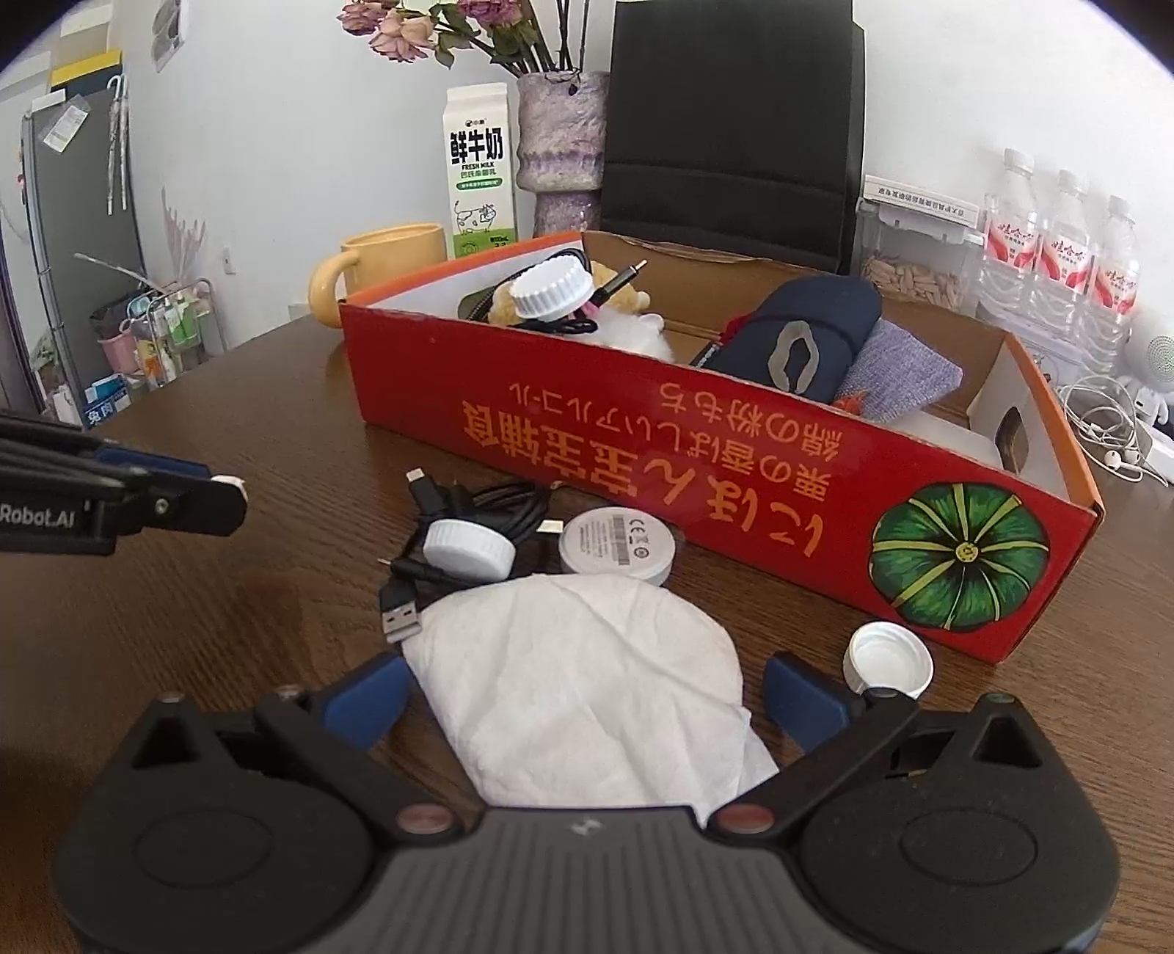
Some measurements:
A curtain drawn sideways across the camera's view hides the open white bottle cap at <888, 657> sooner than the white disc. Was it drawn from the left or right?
right
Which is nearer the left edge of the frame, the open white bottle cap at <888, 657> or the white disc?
the white disc
